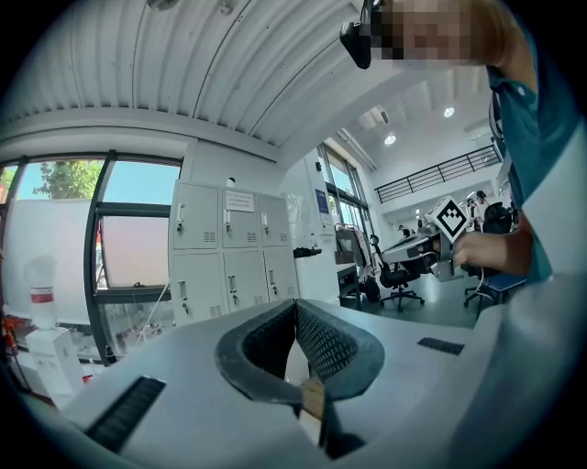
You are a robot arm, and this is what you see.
The camera sees the surface at [287, 248] at a depth of 3.9 feet.
Looking through the camera, the surface at [295, 267] is about 4.0 feet away.
Depth-wise, of the surface at [326, 227] and the surface at [212, 160], the nearer is the surface at [212, 160].
